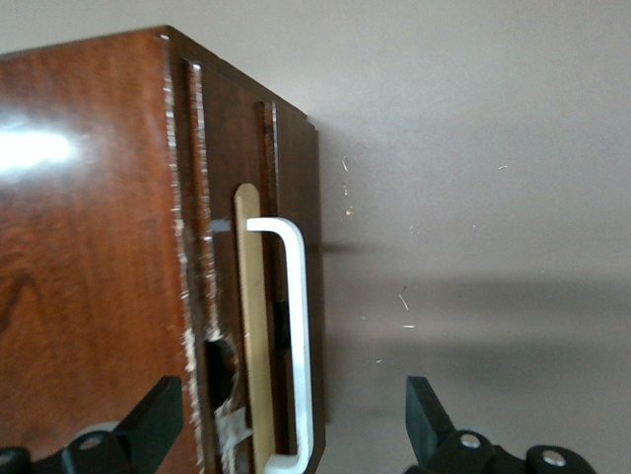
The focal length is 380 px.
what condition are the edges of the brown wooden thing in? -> worn and chipped
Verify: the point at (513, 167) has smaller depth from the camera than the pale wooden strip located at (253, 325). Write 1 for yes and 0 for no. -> 0
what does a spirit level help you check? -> it shows whether a surface is perfectly horizontal or vertical.
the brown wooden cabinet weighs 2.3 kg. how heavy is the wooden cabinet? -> 2.3 kg
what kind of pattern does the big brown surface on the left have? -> wood grain
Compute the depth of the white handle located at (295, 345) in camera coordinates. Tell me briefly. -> I'd estimate 21.9 centimetres.
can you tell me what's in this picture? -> a worn brown wooden cabinet or box with a white handle stands against a plain grey surface, with black gripper parts at the bottom edge.
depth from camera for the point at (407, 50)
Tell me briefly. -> Estimated at 33.5 centimetres.
